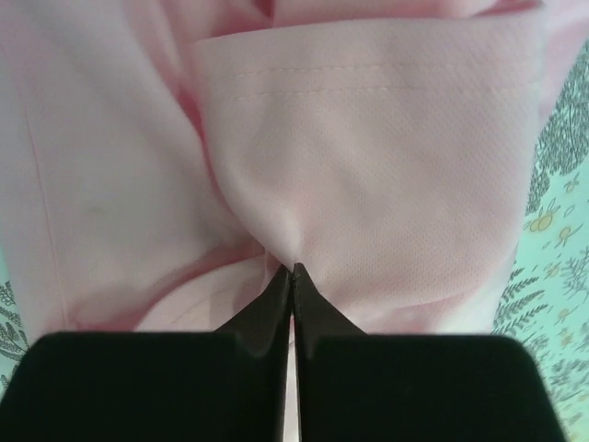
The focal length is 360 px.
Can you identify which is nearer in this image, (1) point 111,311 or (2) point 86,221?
(2) point 86,221

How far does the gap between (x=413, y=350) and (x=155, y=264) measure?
0.486ft

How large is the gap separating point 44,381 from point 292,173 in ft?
0.396

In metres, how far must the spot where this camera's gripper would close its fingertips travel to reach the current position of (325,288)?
0.021

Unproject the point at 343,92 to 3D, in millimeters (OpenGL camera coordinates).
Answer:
(19, 51, -139)

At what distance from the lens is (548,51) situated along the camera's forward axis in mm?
162

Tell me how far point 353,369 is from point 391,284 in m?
0.138

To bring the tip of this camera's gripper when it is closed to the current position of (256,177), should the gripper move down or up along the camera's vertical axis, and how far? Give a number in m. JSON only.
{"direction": "up", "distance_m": 0.038}

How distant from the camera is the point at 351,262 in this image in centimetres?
15.9

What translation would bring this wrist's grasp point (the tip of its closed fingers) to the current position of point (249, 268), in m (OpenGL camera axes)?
(-0.019, -0.001, -0.017)

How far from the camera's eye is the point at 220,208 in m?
0.156

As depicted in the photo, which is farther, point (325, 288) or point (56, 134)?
point (325, 288)

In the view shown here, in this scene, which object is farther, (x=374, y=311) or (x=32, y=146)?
(x=374, y=311)

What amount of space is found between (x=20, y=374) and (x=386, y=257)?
0.472 feet

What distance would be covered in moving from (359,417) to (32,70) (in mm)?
141

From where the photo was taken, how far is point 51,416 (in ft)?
0.096

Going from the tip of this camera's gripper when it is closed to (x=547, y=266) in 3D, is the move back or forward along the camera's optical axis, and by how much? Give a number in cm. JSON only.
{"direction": "forward", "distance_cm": 9.7}

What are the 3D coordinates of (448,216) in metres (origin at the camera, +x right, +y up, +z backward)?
(0.068, 0.004, -0.159)

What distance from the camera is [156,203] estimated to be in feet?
0.487

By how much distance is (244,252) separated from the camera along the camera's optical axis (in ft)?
0.554

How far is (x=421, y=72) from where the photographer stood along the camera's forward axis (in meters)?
0.139

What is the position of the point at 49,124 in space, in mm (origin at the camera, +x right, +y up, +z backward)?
(-85, 35, -124)

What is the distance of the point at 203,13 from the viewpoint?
0.122 metres

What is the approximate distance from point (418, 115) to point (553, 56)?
7.9 cm

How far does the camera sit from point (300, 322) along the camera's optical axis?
0.086 meters
